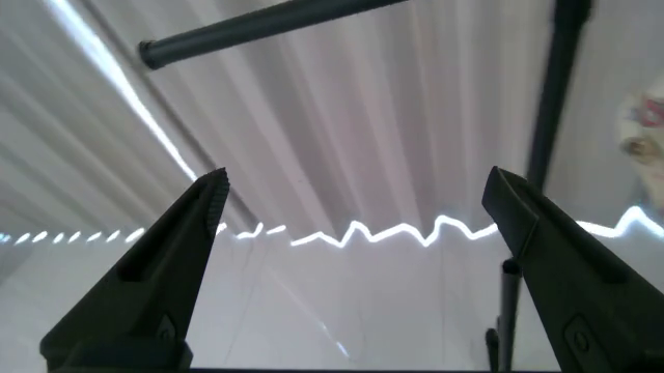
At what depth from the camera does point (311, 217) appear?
4.353 feet

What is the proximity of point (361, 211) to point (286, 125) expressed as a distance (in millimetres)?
455

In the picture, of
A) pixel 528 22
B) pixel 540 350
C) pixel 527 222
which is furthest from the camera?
pixel 540 350

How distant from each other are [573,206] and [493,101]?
1.708 feet

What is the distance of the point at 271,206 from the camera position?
1335mm

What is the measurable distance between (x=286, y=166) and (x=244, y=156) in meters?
0.149

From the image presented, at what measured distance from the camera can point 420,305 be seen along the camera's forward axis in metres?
1.104

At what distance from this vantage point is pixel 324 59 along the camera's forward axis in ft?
2.758

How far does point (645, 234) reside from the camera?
41.10 inches

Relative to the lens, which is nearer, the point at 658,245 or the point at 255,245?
the point at 658,245

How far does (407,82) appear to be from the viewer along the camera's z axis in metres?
0.851

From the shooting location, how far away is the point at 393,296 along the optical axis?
3.758 feet

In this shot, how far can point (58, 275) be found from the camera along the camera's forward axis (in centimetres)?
173.8

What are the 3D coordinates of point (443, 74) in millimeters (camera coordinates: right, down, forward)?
(283, -285, 826)

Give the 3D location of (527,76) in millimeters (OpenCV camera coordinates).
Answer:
(477, -272, 799)

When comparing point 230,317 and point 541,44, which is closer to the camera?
point 541,44

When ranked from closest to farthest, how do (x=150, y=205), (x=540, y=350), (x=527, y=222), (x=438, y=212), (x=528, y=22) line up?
(x=527, y=222), (x=528, y=22), (x=540, y=350), (x=438, y=212), (x=150, y=205)

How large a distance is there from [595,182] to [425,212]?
508 mm

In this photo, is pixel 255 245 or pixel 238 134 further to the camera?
pixel 255 245

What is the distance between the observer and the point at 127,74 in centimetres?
97.8

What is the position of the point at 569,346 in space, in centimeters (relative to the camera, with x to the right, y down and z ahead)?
(10.0, 6.5, 13.9)

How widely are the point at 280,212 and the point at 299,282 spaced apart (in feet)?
0.918

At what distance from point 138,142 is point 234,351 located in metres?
0.824
